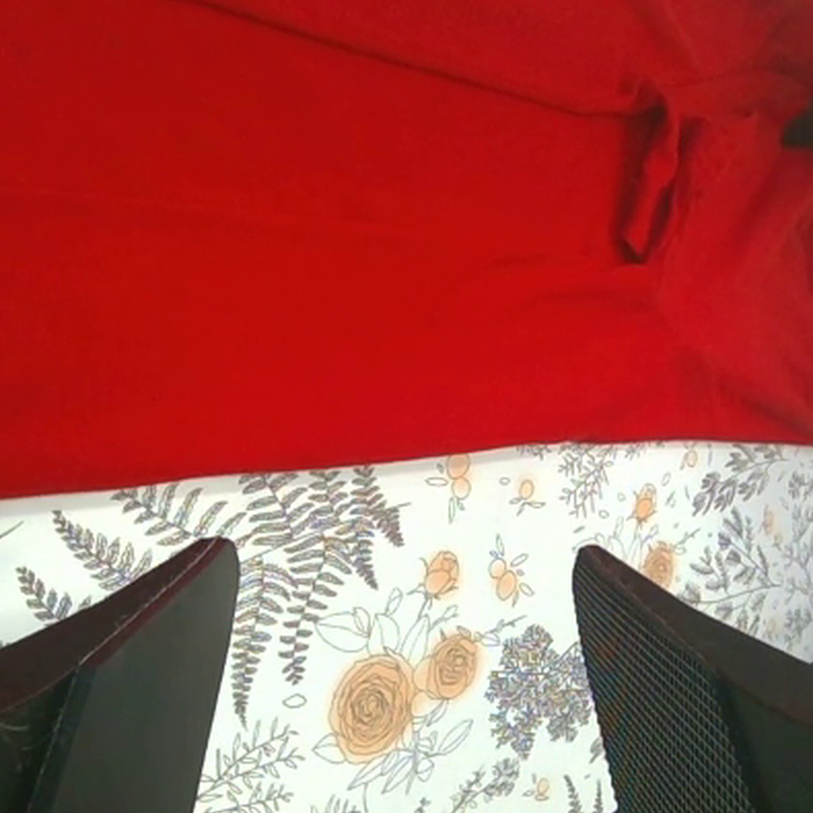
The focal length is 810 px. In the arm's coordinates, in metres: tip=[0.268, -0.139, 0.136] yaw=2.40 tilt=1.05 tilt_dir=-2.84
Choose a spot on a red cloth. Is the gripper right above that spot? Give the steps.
Red cloth: pixel (118, 221)
Going straight down, the gripper lands at: (136, 509)
Error right in the image: about -0.008 m
Error up in the image: about 0.082 m
Image right, in the arm's axes = (cos(yaw), sin(yaw)) = (cos(2.40), sin(2.40)) = (-0.737, 0.675)
Image up, in the arm's axes = (-sin(yaw), cos(yaw)) = (-0.675, -0.737)
Move = error right * image right + error up * image up = -0.008 * (-0.737, 0.675) + 0.082 * (-0.675, -0.737) = (-0.049, -0.066) m
Goal = tip + move = (0.268, -0.139) + (-0.049, -0.066) = (0.219, -0.205) m
Length of the move = sqrt((-0.049)^2 + (-0.066)^2) = 0.082 m
Lined up (within 0.02 m)? 0.082 >= 0.02, so no
